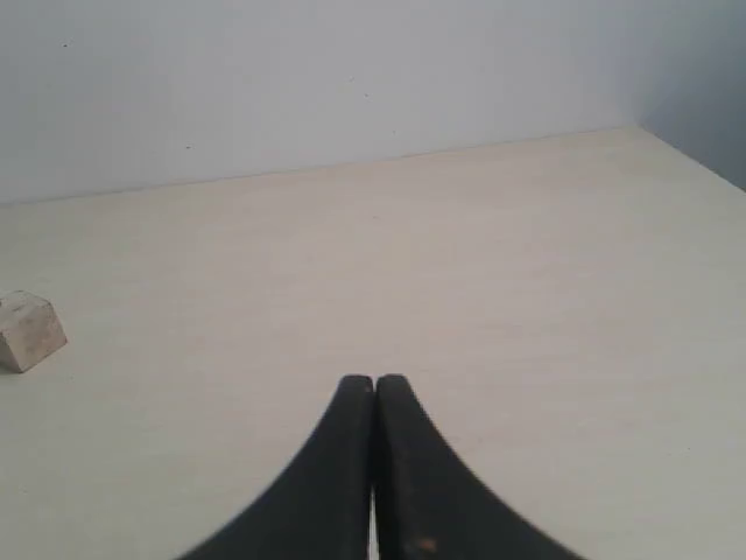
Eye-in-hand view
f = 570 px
the smallest cube located at column 32, row 333 L/R = Left
